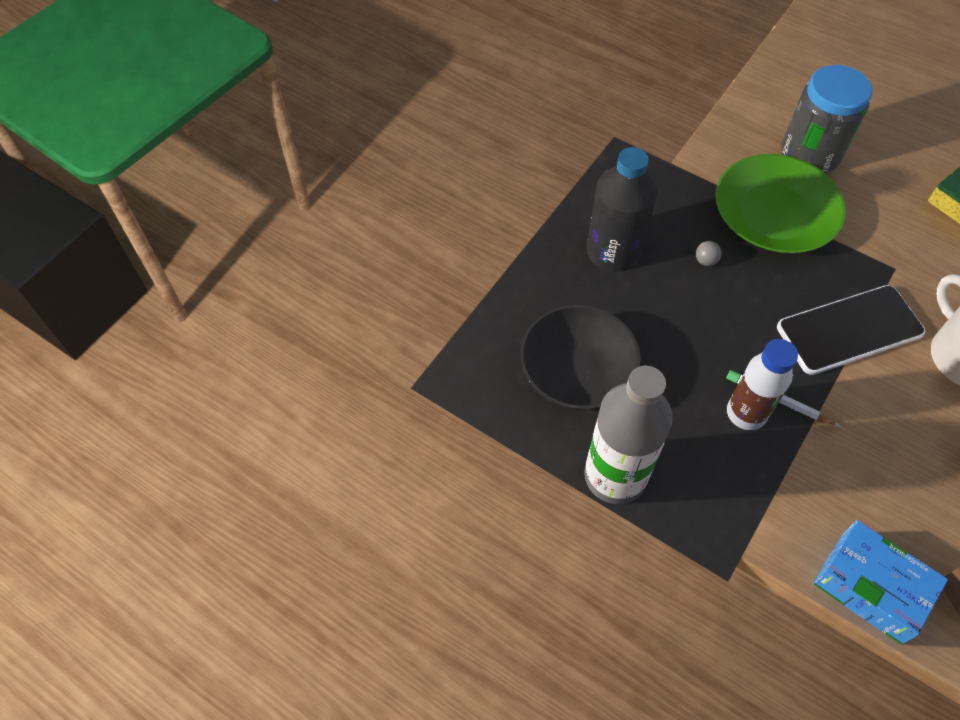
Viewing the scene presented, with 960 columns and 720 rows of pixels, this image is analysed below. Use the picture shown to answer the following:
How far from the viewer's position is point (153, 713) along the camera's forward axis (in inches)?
57.41

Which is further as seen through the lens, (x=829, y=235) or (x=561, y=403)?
(x=829, y=235)

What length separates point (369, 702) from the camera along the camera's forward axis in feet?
4.81

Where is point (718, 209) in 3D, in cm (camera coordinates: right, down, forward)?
(27.6, -17.4, 101.1)

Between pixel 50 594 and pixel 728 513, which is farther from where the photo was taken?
pixel 50 594

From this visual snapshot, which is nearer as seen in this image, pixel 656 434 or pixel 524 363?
pixel 656 434

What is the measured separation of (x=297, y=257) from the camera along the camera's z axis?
1.93m

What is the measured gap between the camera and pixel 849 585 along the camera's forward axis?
77.6cm

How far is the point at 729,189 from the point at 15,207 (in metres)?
1.34

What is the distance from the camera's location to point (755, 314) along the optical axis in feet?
3.16

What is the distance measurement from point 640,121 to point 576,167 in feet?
0.73

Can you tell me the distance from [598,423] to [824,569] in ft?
0.83

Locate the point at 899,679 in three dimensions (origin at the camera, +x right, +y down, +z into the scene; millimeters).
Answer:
(711, 542, 1481)

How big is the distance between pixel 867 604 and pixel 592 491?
0.26m

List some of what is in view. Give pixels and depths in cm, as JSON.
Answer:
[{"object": "box", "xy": [880, 582], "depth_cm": 77.7}, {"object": "bottle", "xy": [622, 212], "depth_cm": 90.5}]

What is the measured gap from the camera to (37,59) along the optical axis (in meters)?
1.59

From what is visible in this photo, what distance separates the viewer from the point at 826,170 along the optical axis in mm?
1057

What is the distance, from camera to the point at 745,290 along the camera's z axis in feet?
3.22
